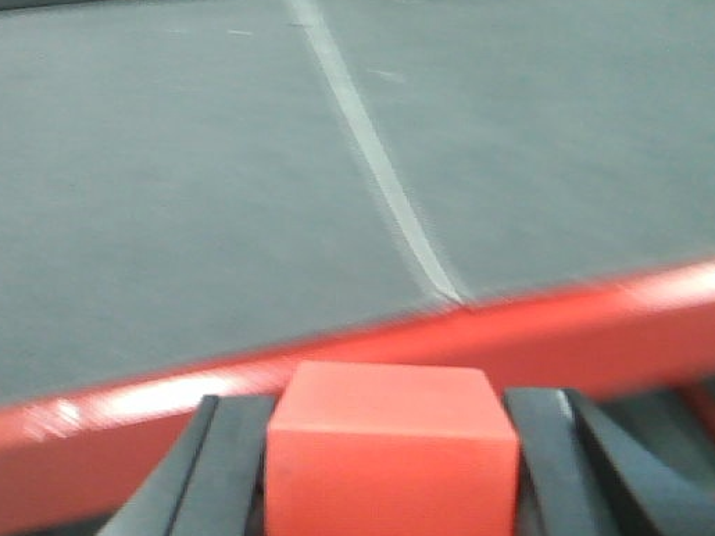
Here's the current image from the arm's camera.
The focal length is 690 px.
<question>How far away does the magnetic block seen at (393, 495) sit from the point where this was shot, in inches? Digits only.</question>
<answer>3.7</answer>
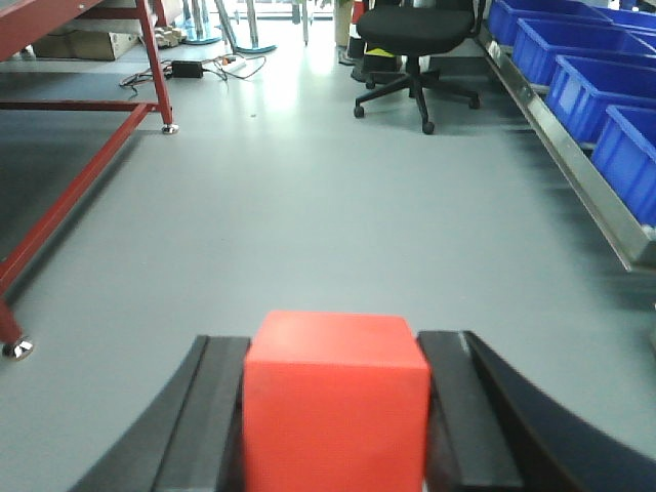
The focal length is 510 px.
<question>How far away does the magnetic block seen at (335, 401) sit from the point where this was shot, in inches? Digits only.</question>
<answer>3.6</answer>
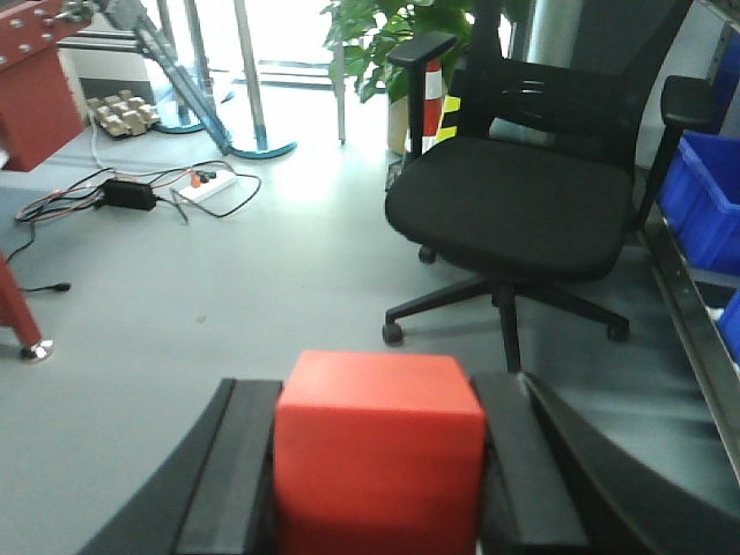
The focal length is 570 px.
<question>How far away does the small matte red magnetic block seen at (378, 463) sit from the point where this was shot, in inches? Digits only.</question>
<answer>3.4</answer>
